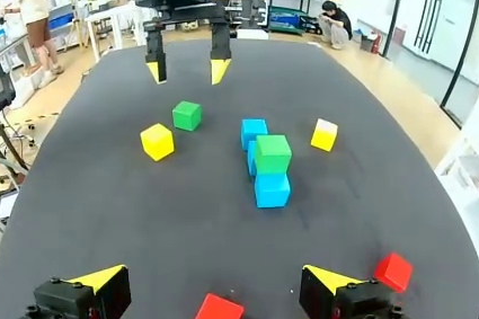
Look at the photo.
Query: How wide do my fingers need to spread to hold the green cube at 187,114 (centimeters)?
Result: 4.0
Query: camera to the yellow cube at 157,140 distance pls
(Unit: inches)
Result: 10.9
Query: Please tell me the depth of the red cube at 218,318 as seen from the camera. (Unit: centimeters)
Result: 15.6
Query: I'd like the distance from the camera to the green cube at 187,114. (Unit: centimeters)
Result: 31.4
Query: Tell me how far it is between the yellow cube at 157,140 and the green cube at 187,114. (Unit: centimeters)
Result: 6.4
